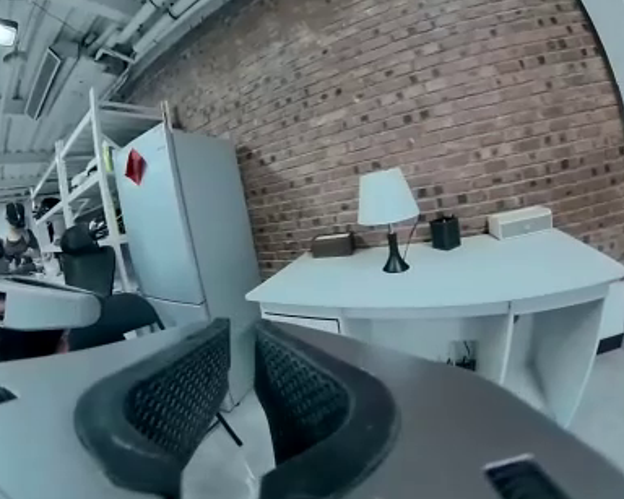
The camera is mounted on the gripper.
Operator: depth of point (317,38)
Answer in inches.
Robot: approximately 42.2 inches
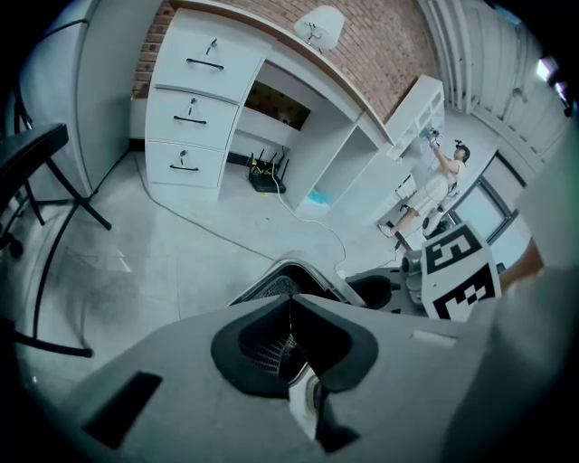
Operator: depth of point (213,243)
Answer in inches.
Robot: approximately 20.1 inches
